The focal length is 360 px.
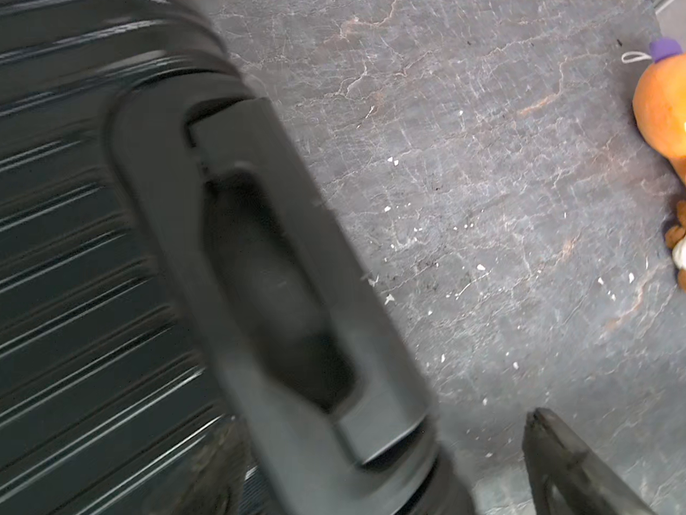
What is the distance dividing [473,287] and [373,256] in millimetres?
117

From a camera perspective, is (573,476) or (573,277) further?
(573,277)

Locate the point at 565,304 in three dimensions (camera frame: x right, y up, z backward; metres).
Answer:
(0.263, -0.051, -0.399)

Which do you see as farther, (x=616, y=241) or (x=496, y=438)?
(x=616, y=241)

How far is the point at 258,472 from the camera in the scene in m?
0.145

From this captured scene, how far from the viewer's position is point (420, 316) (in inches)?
14.85

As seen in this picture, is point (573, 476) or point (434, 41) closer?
point (573, 476)

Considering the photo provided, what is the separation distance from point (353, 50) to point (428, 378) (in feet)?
1.164

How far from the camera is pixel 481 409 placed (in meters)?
0.370

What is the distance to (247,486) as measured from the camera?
0.146 m

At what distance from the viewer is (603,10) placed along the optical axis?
0.474m

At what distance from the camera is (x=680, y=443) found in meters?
0.394

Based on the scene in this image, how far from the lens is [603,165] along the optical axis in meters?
0.434

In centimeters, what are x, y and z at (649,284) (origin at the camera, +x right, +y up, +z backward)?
(39.3, -3.3, -41.8)

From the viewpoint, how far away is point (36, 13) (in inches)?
6.03

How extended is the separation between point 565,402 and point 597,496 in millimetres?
394

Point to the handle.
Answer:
(275, 287)

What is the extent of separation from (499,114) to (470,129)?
4.8 cm
